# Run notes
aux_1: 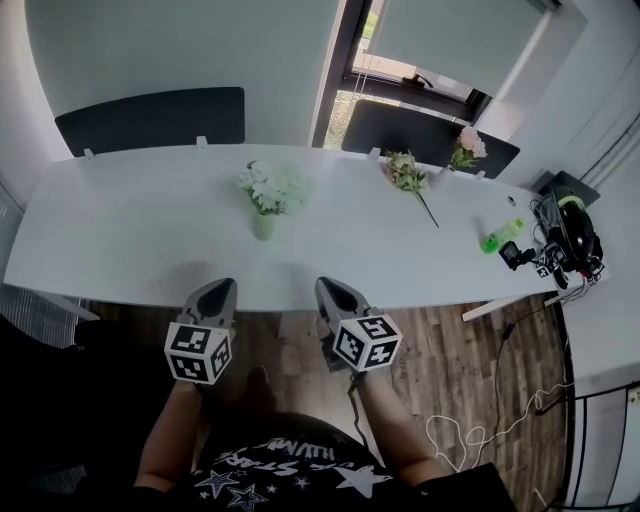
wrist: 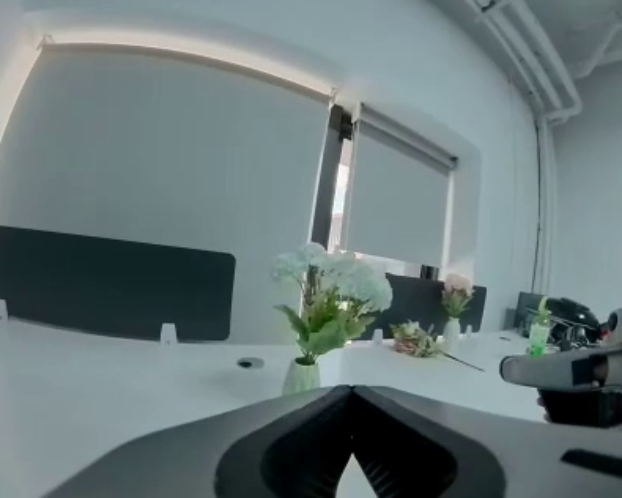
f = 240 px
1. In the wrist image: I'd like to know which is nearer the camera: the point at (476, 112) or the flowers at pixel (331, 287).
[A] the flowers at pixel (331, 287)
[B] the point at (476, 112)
A
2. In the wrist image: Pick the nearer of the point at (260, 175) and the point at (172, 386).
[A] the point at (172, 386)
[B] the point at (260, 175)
A
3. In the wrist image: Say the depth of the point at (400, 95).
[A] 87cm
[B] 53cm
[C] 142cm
A
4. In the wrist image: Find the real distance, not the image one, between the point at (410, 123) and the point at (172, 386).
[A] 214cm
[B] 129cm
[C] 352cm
B
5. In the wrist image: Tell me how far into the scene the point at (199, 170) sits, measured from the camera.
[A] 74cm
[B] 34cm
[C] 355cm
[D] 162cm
A
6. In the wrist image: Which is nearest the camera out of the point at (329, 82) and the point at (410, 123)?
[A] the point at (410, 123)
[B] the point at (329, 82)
B
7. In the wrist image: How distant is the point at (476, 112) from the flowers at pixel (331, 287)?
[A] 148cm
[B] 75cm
A
